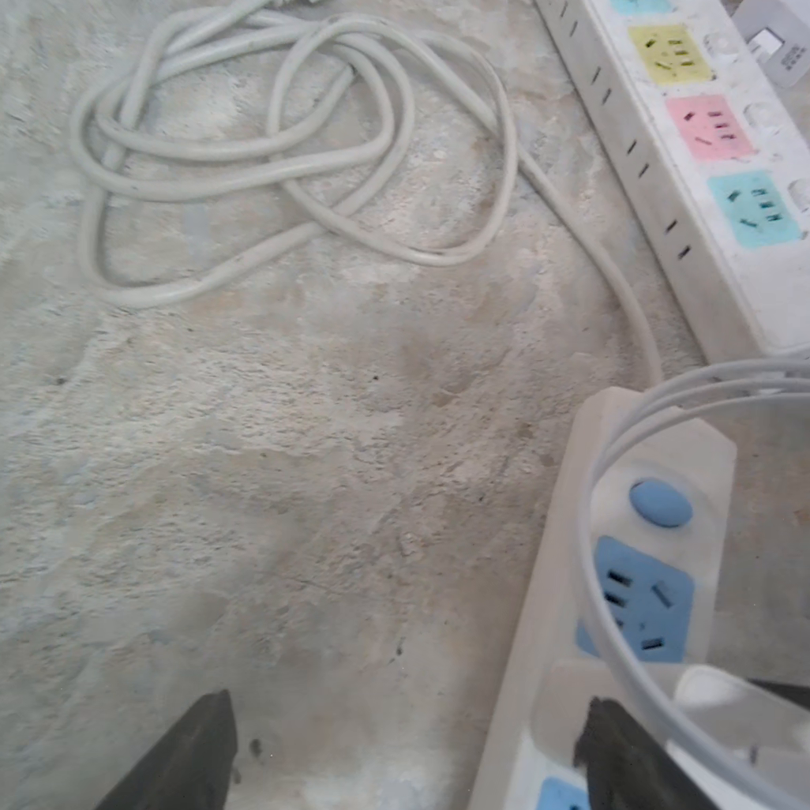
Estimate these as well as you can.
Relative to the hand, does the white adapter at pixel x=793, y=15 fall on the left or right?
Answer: right
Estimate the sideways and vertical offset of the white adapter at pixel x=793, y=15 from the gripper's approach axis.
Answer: 21.2 cm right / 14.0 cm up
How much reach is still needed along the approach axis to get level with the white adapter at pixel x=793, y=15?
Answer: 28.1 cm
